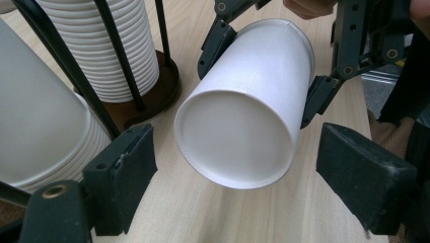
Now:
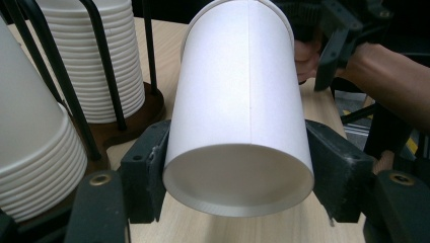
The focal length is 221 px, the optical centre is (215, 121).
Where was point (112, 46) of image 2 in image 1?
[121, 28]
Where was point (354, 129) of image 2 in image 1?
[376, 76]
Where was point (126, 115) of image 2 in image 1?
[142, 93]
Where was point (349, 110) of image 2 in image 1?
hidden
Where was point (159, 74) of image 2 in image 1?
[171, 39]
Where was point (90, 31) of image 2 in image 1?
[97, 16]
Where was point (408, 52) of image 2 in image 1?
out of view
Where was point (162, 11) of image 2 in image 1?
out of view
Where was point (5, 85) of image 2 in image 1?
[29, 102]
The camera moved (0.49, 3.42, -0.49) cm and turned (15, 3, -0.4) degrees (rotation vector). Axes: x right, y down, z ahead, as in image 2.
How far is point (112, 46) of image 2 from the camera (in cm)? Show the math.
Same point in image 1: (121, 28)
Lens distortion: small
Corrected for the turn = (121, 28) rotated by (-15, -3, 0.4) degrees = (115, 89)
Shift in y = 89 − 46 = 43 px
Pixels from centre = 89 − 121 = -32 px
Depth = (focal length × move down − pixels from centre × move ahead) ÷ shift = (221 × 3.42 − (-32) × (-0.49)) ÷ 43 = (755.82 − 15.68) ÷ 43 = 740.14 ÷ 43 = 17.2 cm
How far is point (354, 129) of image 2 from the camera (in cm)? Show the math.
Same point in image 1: (376, 76)
Lens distortion: small
Corrected for the turn = (376, 76) rotated by (-15, -3, 0.4) degrees = (356, 136)
Shift in y = 136 − 129 = 7 px, too small to triangulate
Estimated depth ≈ 112.8 cm
